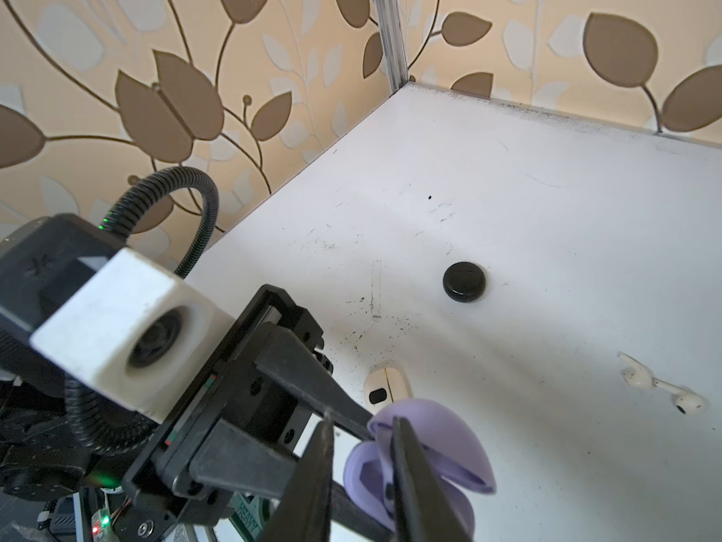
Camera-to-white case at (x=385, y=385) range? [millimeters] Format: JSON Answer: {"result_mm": 317}
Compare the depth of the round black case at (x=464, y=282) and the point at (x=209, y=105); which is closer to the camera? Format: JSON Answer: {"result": "round black case at (x=464, y=282)"}
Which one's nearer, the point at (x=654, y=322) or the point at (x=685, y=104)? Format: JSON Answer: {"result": "point at (x=654, y=322)"}
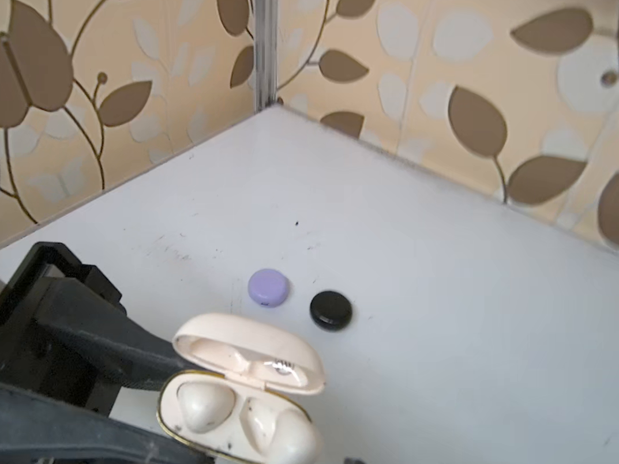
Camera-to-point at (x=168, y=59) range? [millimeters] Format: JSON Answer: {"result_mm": 668}
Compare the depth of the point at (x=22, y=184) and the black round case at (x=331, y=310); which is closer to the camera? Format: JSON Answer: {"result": "black round case at (x=331, y=310)"}
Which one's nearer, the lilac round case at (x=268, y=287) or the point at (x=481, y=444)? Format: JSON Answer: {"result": "point at (x=481, y=444)"}
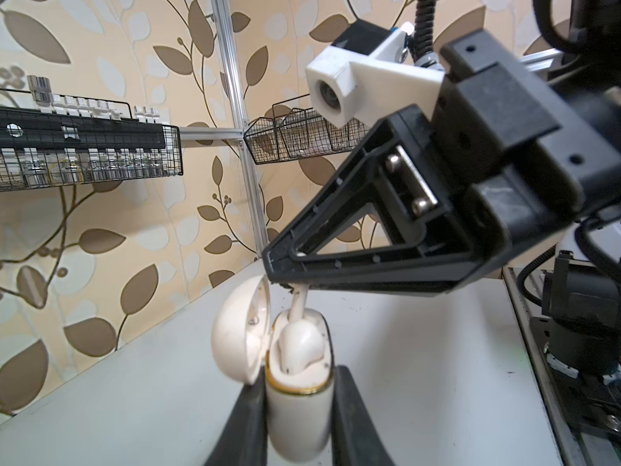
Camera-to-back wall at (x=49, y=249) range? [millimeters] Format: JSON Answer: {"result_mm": 459}
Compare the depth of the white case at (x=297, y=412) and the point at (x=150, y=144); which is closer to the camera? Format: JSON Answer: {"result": "white case at (x=297, y=412)"}
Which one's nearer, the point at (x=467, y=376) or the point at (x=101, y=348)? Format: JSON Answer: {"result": "point at (x=467, y=376)"}
